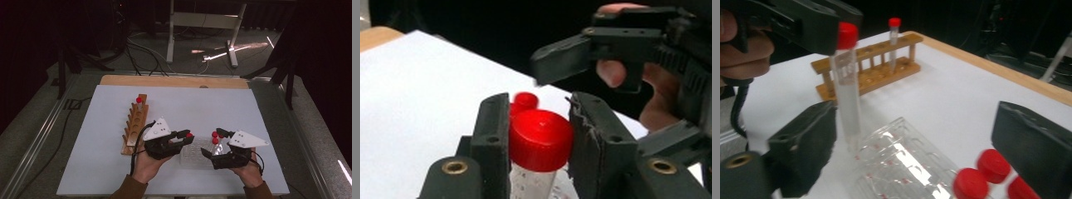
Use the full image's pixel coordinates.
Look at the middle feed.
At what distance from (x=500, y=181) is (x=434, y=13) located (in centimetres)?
146.7

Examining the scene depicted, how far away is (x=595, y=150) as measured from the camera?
0.235 feet

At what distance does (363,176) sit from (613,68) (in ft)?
0.86

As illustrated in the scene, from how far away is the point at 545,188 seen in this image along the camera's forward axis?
0.10m

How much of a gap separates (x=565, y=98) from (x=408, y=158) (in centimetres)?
24.8

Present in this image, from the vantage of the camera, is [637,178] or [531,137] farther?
[531,137]

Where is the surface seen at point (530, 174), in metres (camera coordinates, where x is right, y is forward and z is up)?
(-0.002, 0.093, -0.023)

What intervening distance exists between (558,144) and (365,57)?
0.49 metres

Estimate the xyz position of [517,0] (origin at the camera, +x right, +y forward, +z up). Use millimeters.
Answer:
(-68, 1110, 354)

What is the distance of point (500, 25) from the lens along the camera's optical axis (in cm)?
119.9

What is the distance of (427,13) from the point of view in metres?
1.43

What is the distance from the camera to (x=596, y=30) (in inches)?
8.53

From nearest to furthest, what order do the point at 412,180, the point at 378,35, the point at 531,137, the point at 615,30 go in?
the point at 531,137
the point at 615,30
the point at 412,180
the point at 378,35

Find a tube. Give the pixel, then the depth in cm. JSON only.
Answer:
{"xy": [530, 173], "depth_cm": 9.3}

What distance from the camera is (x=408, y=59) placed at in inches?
19.59

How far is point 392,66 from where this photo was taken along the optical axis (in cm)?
47.1

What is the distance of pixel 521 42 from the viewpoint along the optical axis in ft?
3.84

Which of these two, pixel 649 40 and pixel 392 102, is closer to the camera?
pixel 649 40
